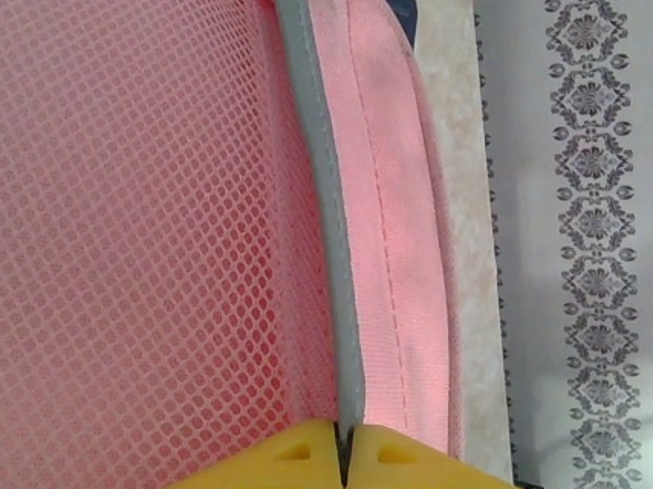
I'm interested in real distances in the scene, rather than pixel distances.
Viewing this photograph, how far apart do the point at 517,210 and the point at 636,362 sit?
190 mm

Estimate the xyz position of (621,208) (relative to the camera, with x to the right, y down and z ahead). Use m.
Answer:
(0.277, -0.034, 0.555)

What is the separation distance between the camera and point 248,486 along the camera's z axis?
0.076 metres

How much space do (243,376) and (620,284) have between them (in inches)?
21.43

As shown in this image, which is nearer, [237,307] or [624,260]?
[237,307]

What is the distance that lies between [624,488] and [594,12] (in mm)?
481

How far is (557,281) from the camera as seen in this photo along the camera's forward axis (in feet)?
2.008

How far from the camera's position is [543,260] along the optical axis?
0.614 m

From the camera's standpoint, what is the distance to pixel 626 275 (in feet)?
1.866

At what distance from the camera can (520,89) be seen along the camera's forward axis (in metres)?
0.582

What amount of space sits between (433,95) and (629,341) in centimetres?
32.5

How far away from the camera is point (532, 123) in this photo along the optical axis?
583 mm

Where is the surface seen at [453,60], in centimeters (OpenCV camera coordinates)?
(10.3, -15.0, 48.5)

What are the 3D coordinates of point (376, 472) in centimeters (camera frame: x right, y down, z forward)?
(0.7, 3.0, 7.9)

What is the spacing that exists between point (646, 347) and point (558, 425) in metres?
0.137

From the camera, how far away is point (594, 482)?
2.116ft

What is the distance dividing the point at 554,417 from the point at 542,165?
0.278m

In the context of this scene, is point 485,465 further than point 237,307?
Yes

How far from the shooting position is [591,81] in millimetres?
543

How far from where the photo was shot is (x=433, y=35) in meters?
0.458
